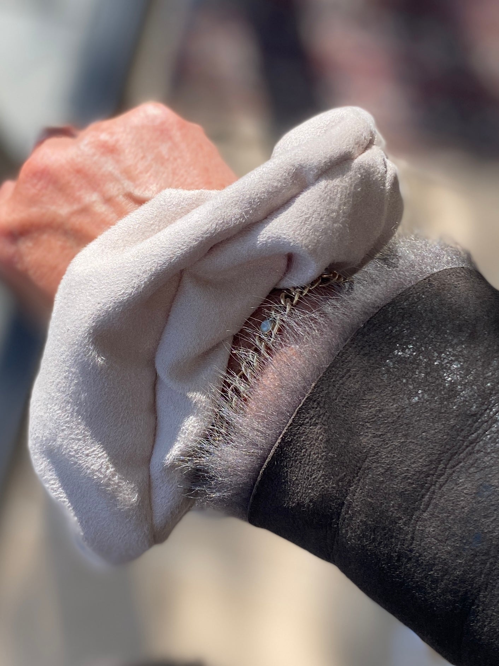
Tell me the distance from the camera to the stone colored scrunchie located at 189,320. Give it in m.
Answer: 0.208 metres
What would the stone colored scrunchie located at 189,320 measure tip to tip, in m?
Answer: 0.125 metres
